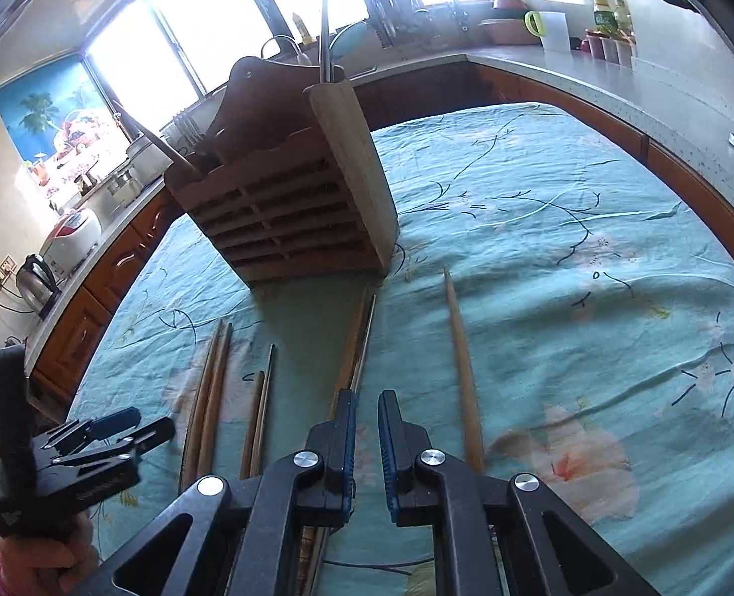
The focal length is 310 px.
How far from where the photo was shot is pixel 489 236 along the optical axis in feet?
0.698

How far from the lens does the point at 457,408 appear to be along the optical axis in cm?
14.0

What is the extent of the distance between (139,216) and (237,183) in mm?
1273

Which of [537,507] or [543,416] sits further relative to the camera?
[543,416]

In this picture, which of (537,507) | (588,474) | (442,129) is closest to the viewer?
(537,507)

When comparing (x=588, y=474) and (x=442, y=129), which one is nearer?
(x=588, y=474)

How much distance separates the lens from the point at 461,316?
6.91 inches

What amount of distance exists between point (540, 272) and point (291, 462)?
0.579ft

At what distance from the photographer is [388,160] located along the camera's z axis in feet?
1.203

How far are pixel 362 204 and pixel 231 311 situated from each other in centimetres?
15.7

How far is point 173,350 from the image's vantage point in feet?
0.854

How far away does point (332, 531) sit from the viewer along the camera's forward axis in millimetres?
115

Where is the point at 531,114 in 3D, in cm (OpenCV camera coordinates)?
(24.4, -27.7, 35.5)

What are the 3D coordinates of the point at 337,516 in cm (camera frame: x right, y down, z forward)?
(-0.7, 5.4, 6.3)

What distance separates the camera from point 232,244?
0.237 metres

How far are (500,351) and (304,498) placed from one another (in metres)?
0.124

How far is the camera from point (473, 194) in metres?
0.255

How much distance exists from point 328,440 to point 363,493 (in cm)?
6.4

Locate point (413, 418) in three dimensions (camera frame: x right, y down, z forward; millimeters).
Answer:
(23, 60, 144)

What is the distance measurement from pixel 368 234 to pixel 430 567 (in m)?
0.190

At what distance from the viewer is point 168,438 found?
0.603 feet

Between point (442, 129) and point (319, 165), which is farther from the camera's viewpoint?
point (442, 129)

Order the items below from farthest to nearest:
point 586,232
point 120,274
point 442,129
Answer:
point 120,274
point 442,129
point 586,232
